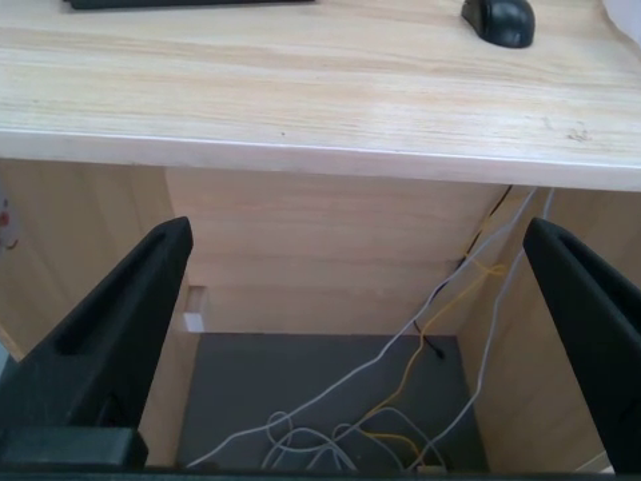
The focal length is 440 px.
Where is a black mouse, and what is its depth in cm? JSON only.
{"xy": [498, 19], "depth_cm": 38.1}
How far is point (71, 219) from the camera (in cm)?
47.2
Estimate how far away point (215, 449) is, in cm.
101.9
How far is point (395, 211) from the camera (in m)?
0.902
